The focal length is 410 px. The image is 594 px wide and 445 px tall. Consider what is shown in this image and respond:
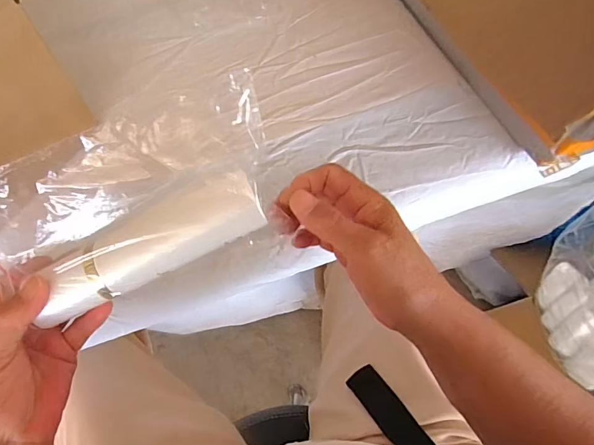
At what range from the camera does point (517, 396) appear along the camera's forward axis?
0.896 ft

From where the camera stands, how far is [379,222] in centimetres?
27.7

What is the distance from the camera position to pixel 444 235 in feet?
2.647

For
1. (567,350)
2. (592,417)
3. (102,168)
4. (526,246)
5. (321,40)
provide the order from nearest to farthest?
(102,168)
(592,417)
(321,40)
(567,350)
(526,246)

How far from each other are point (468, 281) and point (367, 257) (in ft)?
2.781

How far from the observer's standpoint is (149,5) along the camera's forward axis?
475mm

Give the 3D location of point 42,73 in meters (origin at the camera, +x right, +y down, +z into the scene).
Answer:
(-0.212, -0.124, 0.302)

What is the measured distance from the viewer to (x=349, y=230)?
10.32 inches

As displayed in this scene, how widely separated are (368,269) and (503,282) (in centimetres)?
78.9

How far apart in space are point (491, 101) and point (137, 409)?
1.580 feet

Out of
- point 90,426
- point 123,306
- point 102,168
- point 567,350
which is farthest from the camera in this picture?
point 567,350

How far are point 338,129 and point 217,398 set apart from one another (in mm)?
707

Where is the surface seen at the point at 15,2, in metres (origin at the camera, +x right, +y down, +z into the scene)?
(-0.202, -0.159, 0.253)

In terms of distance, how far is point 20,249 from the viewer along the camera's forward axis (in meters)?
0.245

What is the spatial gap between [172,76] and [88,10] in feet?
0.526

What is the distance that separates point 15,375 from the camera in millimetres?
235

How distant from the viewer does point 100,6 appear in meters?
0.466

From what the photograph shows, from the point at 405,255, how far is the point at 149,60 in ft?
1.187

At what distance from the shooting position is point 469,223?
0.784 meters

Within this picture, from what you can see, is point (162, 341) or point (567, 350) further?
point (162, 341)

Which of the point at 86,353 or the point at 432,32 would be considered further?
the point at 432,32

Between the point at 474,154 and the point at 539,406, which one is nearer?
the point at 539,406

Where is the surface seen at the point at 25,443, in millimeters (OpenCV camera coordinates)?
(-168, 137, 237)
